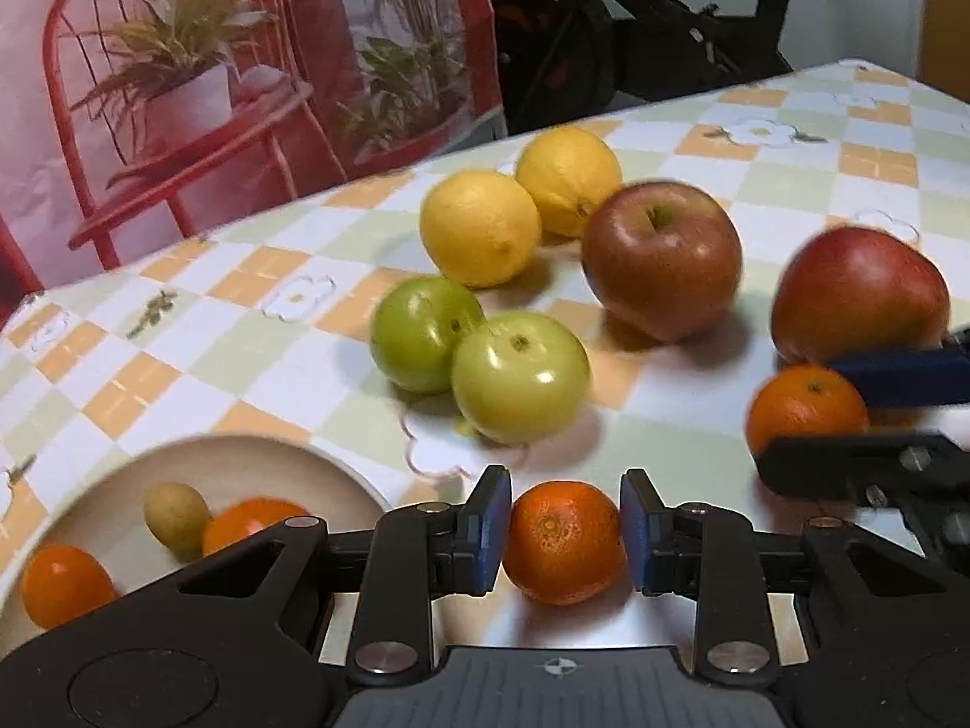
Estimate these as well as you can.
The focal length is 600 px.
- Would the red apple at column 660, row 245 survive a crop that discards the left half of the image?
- yes
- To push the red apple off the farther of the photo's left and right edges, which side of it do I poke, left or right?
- right
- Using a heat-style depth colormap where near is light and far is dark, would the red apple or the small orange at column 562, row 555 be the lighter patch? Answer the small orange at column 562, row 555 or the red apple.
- the small orange
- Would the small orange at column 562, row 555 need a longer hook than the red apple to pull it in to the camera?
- no
